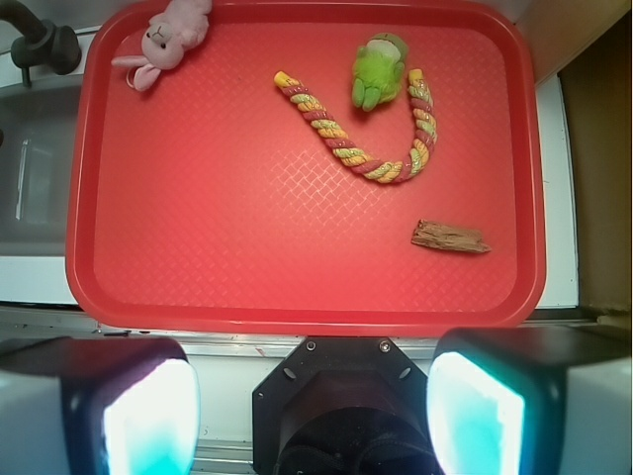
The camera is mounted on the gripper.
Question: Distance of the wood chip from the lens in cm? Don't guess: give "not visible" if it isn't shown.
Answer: Approx. 27.3 cm

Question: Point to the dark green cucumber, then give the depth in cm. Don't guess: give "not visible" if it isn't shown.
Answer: not visible

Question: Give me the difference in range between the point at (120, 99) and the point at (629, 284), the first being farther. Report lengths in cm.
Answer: Approx. 7.0 cm

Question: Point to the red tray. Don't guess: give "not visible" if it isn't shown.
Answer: (217, 247)

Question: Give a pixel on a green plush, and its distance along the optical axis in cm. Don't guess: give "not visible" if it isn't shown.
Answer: (379, 71), 26.9 cm

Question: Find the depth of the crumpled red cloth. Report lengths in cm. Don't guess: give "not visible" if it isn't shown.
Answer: not visible

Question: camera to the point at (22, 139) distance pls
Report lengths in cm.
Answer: Approx. 31.1 cm

